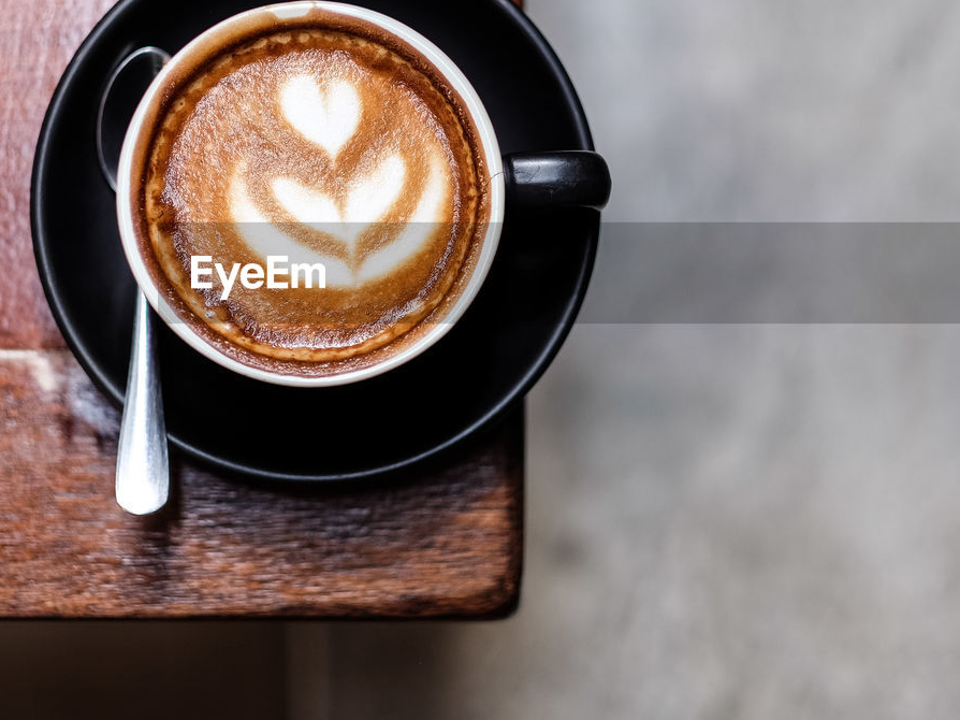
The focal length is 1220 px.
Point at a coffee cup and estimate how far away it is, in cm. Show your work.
Position in the image: (321, 191)
Opposite edges: (119, 204), (606, 180)
Size in the image = sqrt((606 - 119)**2 + (204 - 180)**2) = 488 px
Actual size ~ 12.8 cm
Depth = focal length * actual size / size in the image = 1220 * 12.8 / 488 = 32.0 cm
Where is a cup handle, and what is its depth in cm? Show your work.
Position in the image: (556, 180)
Opposite edges: (503, 175), (612, 181)
Size in the image = sqrt((612 - 503)**2 + (181 - 175)**2) = 109 px
Actual size ~ 2.6 cm
Depth = focal length * actual size / size in the image = 1220 * 2.6 / 109 = 29.1 cm
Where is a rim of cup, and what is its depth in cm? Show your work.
Position in the image: (294, 15)
Opposite edges: (118, 205), (500, 167)
Size in the image = sqrt((500 - 118)**2 + (205 - 167)**2) = 384 px
Actual size ~ 9.7 cm
Depth = focal length * actual size / size in the image = 1220 * 9.7 / 384 = 30.8 cm
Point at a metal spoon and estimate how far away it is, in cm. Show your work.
Position in the image: (143, 361)
Opposite edges: (127, 59), (147, 514)
Size in the image = sqrt((147 - 127)**2 + (514 - 59)**2) = 455 px
Actual size ~ 11.9 cm
Depth = focal length * actual size / size in the image = 1220 * 11.9 / 455 = 31.9 cm
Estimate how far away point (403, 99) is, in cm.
32.3
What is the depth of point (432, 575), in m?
0.336
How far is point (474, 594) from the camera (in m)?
0.336
